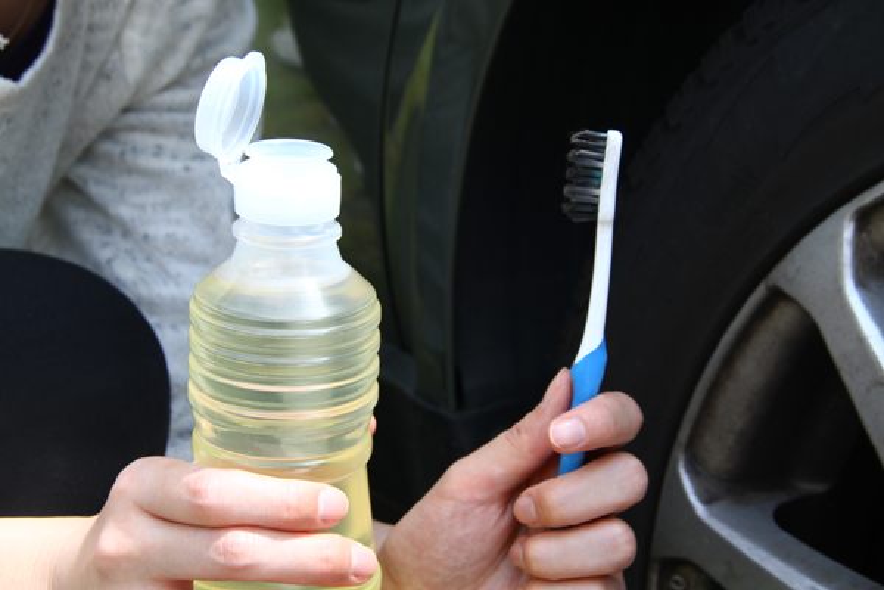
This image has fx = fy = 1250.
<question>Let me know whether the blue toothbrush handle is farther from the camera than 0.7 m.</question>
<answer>no</answer>
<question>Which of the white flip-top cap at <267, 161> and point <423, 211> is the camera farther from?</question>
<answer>point <423, 211></answer>
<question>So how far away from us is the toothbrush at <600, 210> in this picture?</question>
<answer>approx. 0.448 m</answer>
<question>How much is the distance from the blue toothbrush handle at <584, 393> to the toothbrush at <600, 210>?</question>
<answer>approx. 0.070 m</answer>
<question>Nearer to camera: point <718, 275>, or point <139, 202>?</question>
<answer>point <718, 275></answer>
